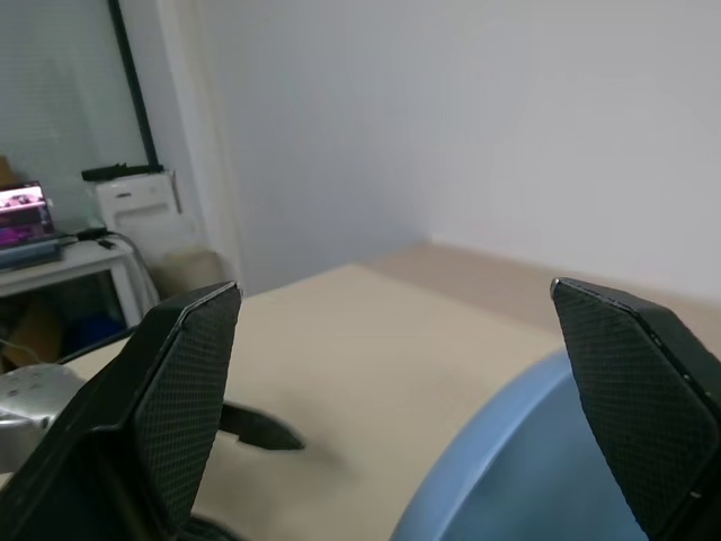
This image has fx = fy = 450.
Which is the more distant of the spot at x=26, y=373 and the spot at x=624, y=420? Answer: the spot at x=26, y=373
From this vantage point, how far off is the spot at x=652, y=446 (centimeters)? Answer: 6.8 cm
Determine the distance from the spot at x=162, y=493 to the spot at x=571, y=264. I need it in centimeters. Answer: 66.7 cm
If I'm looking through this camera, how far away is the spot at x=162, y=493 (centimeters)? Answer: 6.3 cm
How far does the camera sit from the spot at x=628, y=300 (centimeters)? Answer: 7.9 cm
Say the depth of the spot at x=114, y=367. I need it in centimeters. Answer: 6.4 cm
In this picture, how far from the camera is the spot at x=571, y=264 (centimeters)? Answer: 63.5 cm
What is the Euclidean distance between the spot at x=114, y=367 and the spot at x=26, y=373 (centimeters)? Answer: 29.8 cm
